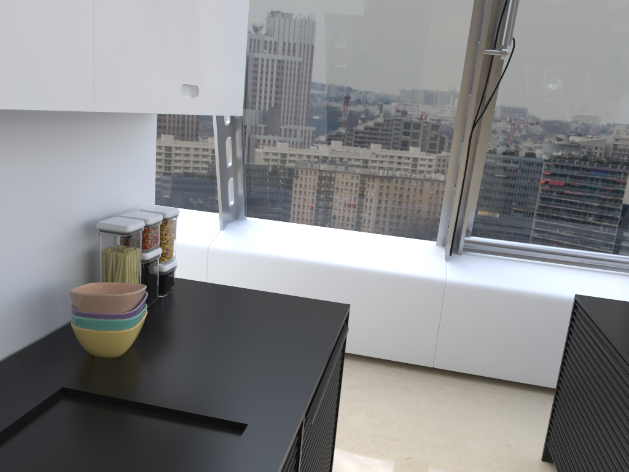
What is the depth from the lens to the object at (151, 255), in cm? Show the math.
Opposite edges: (149, 206), (149, 306)
Actual span parallel to the image plane: about 34.5 cm
Apparent span = 306 - 206 = 100 px
Focal length: about 540 px
Depth = focal length * actual span / apparent span = 540 * 34.5 / 100 = 186.3 cm
